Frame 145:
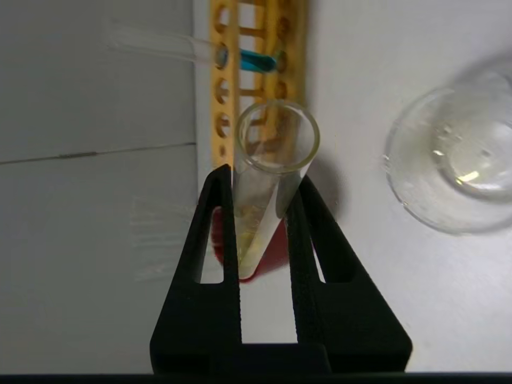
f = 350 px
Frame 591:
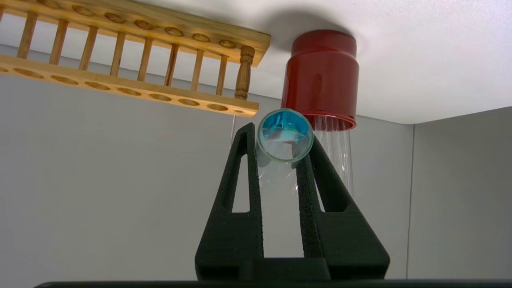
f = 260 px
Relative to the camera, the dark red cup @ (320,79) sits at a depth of 0.25 m.
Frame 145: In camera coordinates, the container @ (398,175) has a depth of 0.28 m.
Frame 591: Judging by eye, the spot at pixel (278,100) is 0.51 m from the camera.
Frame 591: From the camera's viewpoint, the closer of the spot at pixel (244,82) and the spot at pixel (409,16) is the spot at pixel (409,16).
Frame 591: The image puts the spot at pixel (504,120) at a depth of 0.66 m.
